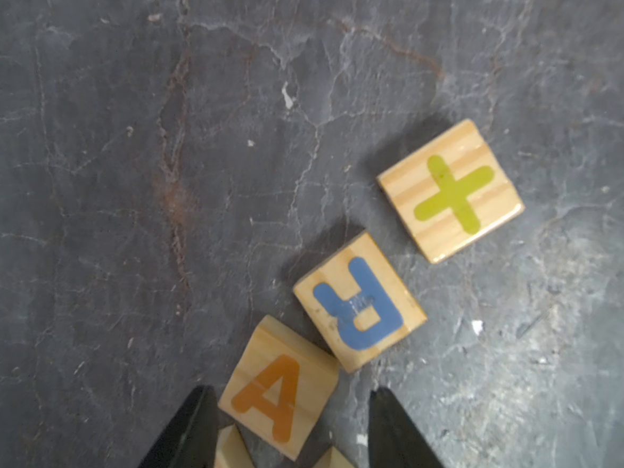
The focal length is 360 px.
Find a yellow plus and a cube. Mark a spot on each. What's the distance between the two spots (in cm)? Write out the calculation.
Yellow plus: at (453, 197), depth: about 10.2 cm
Cube: at (282, 381), depth: about 11.3 cm
Offset across the image: about 7.3 cm
Depth offset = 11.3 - 10.2 = 1.1 cm
Distance = sqrt(offset across the image^2 + depth offset^2) = sqrt(7.3^2 + 1.1^2) = 7.4 cm
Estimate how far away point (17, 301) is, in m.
0.149
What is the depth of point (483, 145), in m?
0.101
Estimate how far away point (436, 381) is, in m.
0.117
